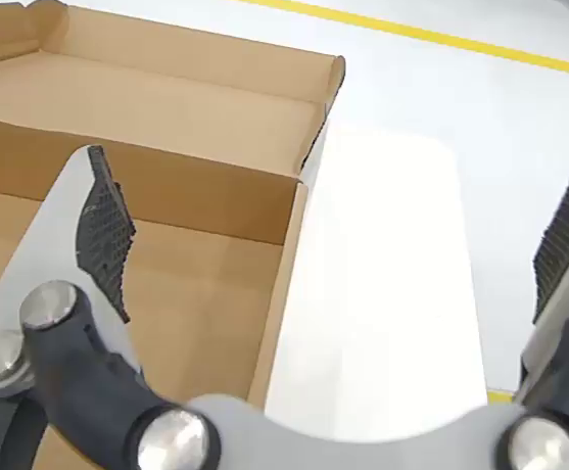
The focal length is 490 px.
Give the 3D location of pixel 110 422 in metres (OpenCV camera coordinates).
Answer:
(-0.022, 0.024, 0.075)

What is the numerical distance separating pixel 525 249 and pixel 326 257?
1.108m

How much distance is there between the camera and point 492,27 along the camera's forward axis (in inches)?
79.59

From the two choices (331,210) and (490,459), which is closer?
(490,459)

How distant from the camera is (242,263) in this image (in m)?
0.371

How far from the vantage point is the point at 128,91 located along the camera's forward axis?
1.493 ft

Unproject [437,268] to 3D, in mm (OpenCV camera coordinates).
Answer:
(113, 27, 380)

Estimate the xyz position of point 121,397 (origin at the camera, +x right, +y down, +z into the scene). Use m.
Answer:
(-0.022, 0.021, 0.077)

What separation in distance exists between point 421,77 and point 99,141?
1.597 meters

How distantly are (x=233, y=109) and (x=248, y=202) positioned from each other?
0.135 meters

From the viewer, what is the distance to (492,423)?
65 millimetres

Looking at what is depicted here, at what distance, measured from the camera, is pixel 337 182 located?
430 millimetres

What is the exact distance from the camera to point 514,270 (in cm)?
125.9

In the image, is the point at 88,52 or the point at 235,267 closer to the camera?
the point at 235,267

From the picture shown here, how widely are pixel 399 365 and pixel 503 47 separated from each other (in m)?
2.016

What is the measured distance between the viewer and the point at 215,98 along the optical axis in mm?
477

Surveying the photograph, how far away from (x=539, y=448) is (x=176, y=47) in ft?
1.789

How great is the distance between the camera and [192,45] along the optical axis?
0.531 m

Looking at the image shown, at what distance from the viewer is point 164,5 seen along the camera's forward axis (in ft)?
6.145

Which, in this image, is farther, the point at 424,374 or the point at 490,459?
the point at 424,374

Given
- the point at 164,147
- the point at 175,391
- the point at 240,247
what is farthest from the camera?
the point at 240,247

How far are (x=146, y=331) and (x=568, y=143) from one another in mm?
1664

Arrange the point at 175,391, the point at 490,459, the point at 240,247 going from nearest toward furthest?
the point at 490,459 < the point at 175,391 < the point at 240,247
